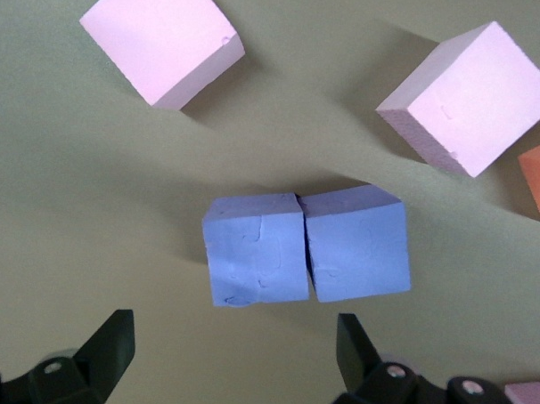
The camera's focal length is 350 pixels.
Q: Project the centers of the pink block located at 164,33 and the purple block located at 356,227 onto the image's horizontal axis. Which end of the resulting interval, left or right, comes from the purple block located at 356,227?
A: right
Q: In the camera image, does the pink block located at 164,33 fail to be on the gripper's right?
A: yes
